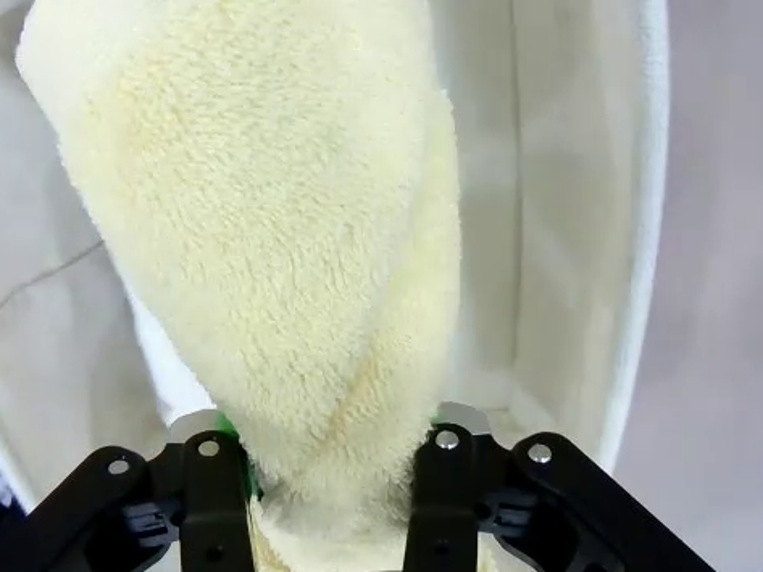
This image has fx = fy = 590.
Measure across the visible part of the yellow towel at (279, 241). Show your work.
True size: about 6.2 cm
Opposite edges: (145, 306), (457, 157)
Apparent size = sqrt((457 - 145)^2 + (306 - 157)^2) = 346 px
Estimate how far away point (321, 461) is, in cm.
10.5
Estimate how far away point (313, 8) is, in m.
0.09
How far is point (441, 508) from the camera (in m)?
0.09
